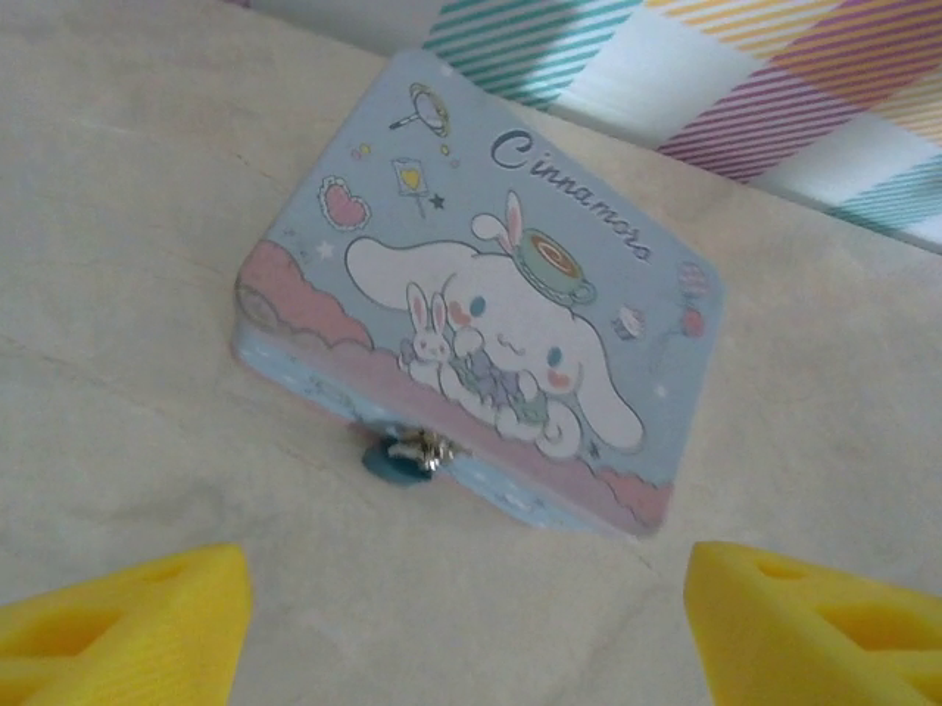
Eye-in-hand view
Q: left or right of the gripper, the clasp @ [429, 449]? Tell me briefly.
A: Left, as far as I can tell.
Q: Compute the distance along the gripper's forward axis from the finger tips to the clasp @ [429, 449]. Roughly is fine. Tell me briefly.
A: 11 cm from the fingertips.
